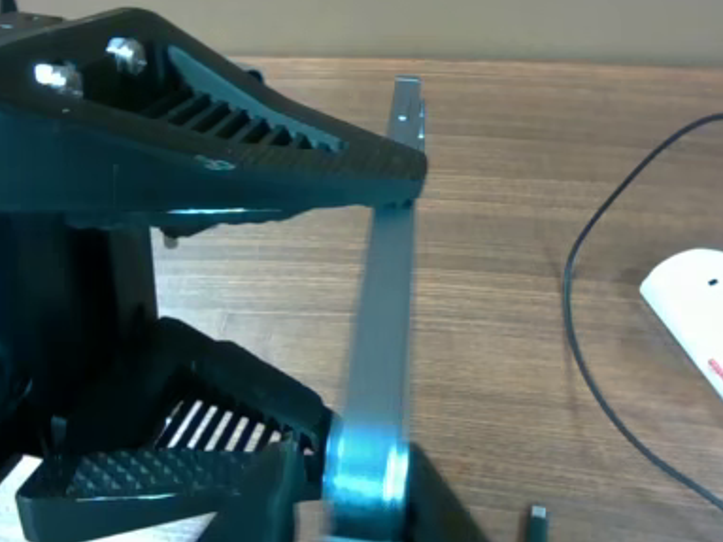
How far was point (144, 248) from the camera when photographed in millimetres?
174

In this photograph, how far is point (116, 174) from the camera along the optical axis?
0.323 ft

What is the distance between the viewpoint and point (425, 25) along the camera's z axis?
570 mm

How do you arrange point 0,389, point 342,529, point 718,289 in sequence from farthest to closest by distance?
point 718,289 > point 0,389 > point 342,529

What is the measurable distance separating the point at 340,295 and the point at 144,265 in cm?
30.6

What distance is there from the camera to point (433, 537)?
0.066 m

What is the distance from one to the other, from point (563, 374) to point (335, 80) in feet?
1.136

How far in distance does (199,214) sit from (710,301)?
0.417 metres

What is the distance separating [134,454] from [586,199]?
444mm

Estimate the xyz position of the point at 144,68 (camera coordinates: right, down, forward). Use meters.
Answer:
(-0.045, -0.042, 0.125)

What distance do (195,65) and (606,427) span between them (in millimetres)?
378

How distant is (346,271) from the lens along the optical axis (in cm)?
48.7

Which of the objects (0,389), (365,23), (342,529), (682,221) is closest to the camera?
(342,529)

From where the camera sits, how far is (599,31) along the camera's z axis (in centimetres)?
55.6

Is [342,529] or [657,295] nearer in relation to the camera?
[342,529]

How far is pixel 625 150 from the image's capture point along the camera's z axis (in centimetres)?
52.6

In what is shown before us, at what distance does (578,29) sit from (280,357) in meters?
0.398

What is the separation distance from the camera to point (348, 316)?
46.7cm

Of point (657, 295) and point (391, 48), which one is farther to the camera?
point (391, 48)

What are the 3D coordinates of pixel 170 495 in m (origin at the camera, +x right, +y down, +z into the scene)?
(-0.043, 0.051, 0.138)

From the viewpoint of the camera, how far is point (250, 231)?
20.20 inches

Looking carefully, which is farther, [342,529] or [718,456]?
[718,456]

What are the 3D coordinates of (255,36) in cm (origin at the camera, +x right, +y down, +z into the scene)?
(-10.6, -23.5, 60.2)
